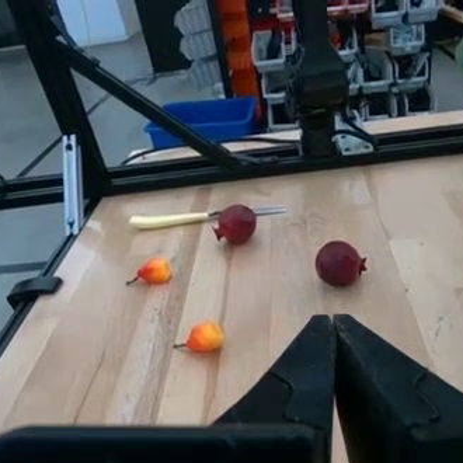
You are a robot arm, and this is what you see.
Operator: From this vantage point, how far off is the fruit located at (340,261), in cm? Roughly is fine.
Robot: approx. 46 cm
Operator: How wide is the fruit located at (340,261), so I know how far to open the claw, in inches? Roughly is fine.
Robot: approx. 2 in
